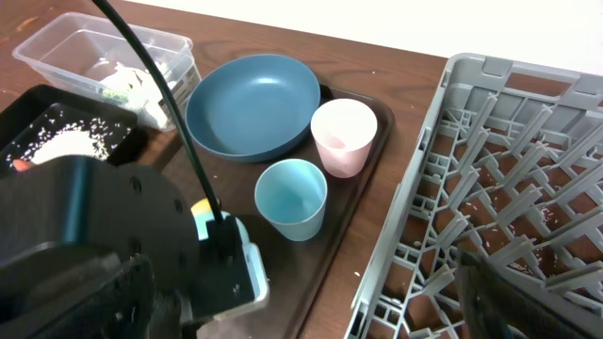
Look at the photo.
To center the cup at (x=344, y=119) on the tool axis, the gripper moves 2.2 inches right and 1.2 inches down.
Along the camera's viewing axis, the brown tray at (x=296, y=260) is 14.2 inches out.
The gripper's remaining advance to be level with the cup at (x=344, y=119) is 11.8 inches.
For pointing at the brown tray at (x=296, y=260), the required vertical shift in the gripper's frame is down.
